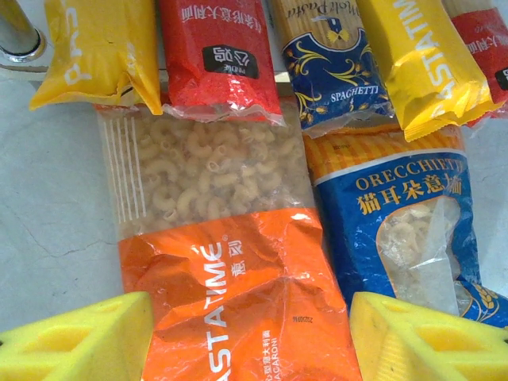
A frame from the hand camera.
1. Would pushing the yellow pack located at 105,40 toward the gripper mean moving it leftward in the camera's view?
no
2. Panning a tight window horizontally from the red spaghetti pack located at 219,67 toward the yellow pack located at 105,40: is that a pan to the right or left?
left
